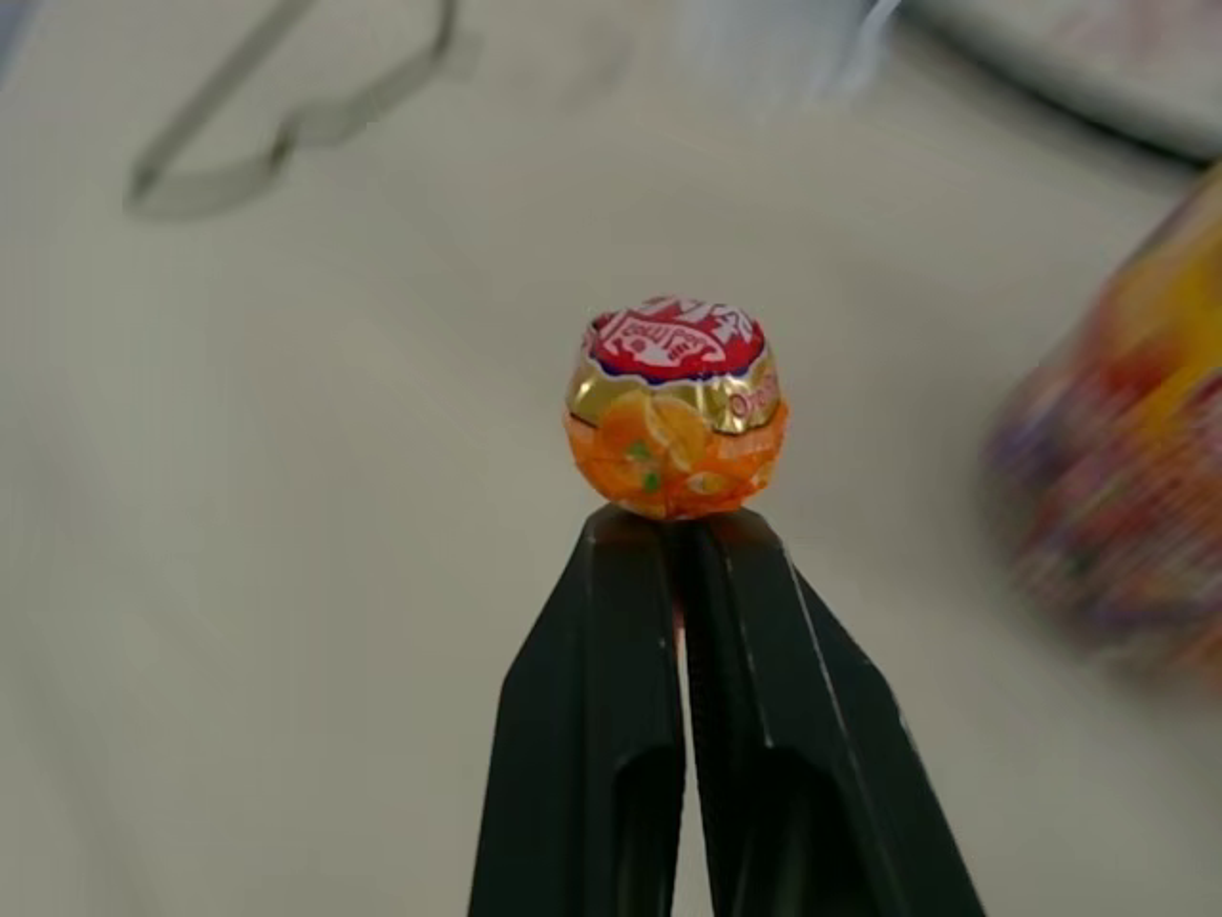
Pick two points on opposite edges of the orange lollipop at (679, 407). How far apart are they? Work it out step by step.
Actual size ≈ 2.7 cm
Opposite edges: (564, 407), (787, 407)
Apparent size = 787 - 564 = 223 px
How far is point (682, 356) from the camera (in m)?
0.085
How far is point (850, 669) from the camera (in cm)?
6.6
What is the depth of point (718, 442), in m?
0.084
